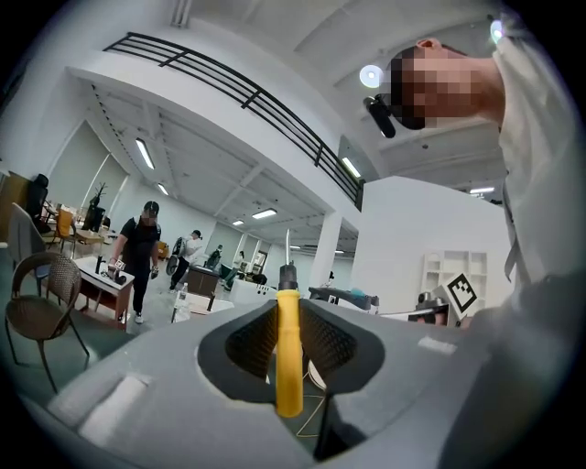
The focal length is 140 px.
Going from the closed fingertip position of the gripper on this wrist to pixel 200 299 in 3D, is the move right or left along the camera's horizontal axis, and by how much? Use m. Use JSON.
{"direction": "left", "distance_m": 1.043}

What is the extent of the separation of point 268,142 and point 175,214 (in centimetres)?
482.2

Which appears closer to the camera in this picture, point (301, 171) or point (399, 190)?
point (301, 171)

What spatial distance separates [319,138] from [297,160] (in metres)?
1.07

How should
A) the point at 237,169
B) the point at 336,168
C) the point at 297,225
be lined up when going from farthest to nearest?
the point at 297,225
the point at 336,168
the point at 237,169

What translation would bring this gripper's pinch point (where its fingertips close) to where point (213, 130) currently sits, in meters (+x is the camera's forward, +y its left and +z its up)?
(1.200, 0.912, 1.266)

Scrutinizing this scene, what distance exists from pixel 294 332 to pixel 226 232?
5.89 metres

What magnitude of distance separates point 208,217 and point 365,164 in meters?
6.13

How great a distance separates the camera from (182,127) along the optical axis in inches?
61.50

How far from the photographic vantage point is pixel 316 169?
216.9 cm

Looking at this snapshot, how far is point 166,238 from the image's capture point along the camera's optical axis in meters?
4.05

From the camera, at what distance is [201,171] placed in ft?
9.02

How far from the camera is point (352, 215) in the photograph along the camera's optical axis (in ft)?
9.11

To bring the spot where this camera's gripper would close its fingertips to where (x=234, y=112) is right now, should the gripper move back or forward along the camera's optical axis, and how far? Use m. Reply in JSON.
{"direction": "forward", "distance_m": 1.243}

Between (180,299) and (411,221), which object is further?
(411,221)

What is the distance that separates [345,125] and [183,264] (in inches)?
212.20

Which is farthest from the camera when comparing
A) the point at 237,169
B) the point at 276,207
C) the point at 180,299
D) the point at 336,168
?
the point at 276,207

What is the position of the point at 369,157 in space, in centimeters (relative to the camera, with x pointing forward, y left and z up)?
(375.2, -255.9, 239.8)

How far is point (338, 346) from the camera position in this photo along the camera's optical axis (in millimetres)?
63

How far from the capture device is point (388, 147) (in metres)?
3.75

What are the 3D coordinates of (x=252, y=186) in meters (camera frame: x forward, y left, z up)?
(2.922, 0.825, 1.007)

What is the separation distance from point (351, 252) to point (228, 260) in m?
4.87

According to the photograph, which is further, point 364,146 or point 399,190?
point 364,146

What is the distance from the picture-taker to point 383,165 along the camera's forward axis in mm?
4406

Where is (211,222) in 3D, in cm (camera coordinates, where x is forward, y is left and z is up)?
(508.4, 308.9, 38.5)

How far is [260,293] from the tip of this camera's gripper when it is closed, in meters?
4.51

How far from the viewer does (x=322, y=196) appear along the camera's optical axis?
7.272 feet
